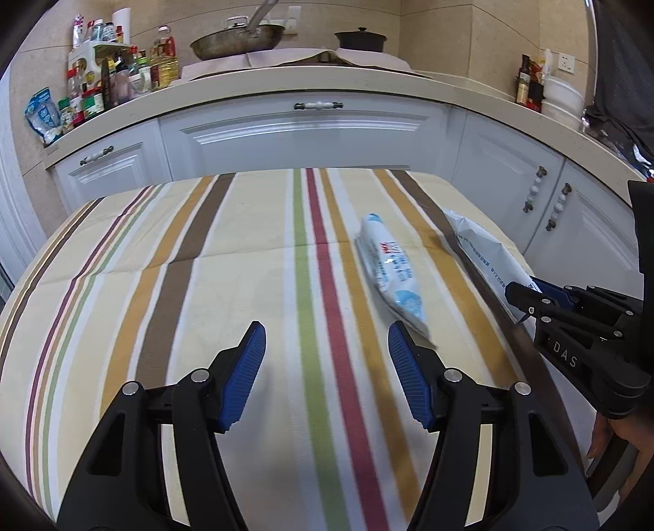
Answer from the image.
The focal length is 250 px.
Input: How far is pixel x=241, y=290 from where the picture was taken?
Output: 19.2 centimeters.
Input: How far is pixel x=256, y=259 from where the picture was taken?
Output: 22.0 centimeters.
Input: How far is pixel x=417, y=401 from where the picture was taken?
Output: 7.1 centimeters.
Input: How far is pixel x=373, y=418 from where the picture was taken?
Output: 12.3 centimeters.
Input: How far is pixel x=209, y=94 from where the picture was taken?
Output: 41.2 centimeters.
